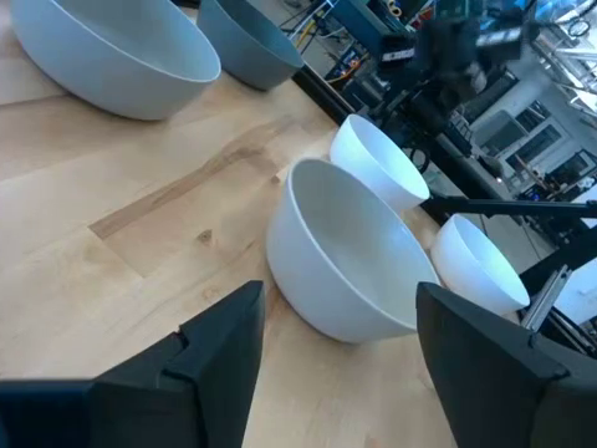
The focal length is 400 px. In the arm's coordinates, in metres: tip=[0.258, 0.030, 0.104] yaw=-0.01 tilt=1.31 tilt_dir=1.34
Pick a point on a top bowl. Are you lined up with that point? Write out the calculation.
Top bowl: at (90, 44)
Where the gripper would land if it went straight down: (169, 428)
Error right in the picture ~ -0.118 m
Error up in the picture ~ 0.173 m
Picture right, in the arm's axes = (cos(yaw), sin(yaw)) = (cos(-0.01), sin(-0.01)) = (1.000, -0.010)
Picture up, in the arm's axes = (-sin(yaw), cos(yaw)) = (0.010, 1.000)
Move = error right * picture right + error up * picture up = -0.118 * (1.000, -0.010) + 0.173 * (0.010, 1.000) = (-0.116, 0.174) m
New position = tip + move = (0.258, 0.030) + (-0.116, 0.174) = (0.142, 0.204) m
Distance to move = sqrt((-0.116)**2 + 0.174**2) = 0.209 m
Lined up (within 0.02 m)? 0.209 >= 0.02, so no
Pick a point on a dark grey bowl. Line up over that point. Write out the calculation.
Dark grey bowl: at (258, 54)
Where the gripper would land if it went straight down: (169, 428)
Error right in the picture ~ -0.018 m (measured in the arm's xy plane; from this camera angle, the point appears right of the landing spot)
Error up in the picture ~ 0.400 m
Picture right, in the arm's axes = (cos(yaw), sin(yaw)) = (cos(-0.01), sin(-0.01)) = (1.000, -0.010)
Picture up, in the arm's axes = (-sin(yaw), cos(yaw)) = (0.010, 1.000)
Move = error right * picture right + error up * picture up = -0.018 * (1.000, -0.010) + 0.400 * (0.010, 1.000) = (-0.014, 0.400) m
New position = tip + move = (0.258, 0.030) + (-0.014, 0.400) = (0.244, 0.430) m
Distance to move = sqrt((-0.014)**2 + 0.400**2) = 0.400 m
Lined up before moving (within 0.02 m)? 0.400 >= 0.02, so no
